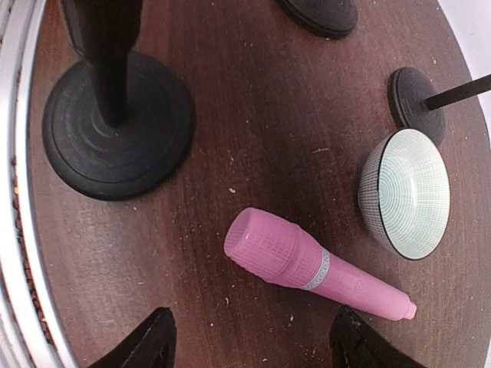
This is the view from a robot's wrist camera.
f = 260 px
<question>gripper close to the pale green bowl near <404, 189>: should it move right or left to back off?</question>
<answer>left</answer>
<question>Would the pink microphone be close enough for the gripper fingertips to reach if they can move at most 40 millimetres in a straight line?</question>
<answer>no</answer>
